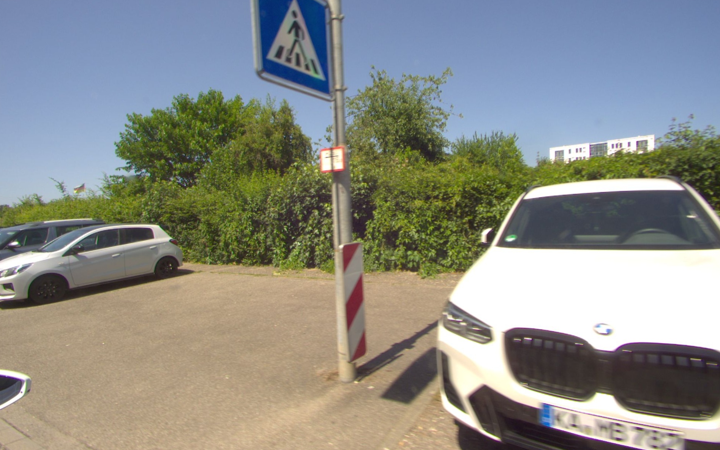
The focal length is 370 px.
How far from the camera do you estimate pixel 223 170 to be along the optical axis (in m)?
18.4

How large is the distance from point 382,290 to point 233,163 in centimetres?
1317

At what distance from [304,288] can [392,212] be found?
2791 mm

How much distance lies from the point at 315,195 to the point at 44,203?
2129 centimetres

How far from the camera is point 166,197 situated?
43.4 feet

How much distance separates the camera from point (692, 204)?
2894mm

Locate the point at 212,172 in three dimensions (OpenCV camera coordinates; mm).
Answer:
(-7130, -2426, 18132)

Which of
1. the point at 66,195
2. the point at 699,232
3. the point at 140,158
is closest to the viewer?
the point at 699,232

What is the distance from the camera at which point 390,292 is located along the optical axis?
21.4 feet

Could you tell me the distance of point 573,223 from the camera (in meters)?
3.94

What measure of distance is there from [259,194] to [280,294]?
4711mm

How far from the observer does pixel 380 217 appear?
346 inches

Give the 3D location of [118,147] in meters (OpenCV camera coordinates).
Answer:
(-16.03, -4.97, 24.90)

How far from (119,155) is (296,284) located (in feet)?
77.5

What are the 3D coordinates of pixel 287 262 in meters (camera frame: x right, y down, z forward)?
(-1.94, 0.97, 9.95)

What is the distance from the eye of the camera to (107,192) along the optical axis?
1732cm

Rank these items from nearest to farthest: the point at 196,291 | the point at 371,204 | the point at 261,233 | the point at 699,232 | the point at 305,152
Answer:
the point at 699,232
the point at 196,291
the point at 371,204
the point at 261,233
the point at 305,152

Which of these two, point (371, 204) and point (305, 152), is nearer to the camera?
point (371, 204)

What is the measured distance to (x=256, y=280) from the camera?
331 inches

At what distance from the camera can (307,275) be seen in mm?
8741

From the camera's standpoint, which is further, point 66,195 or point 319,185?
point 66,195

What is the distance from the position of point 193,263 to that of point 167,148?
14.1 m

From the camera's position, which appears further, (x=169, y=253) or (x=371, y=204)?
(x=169, y=253)
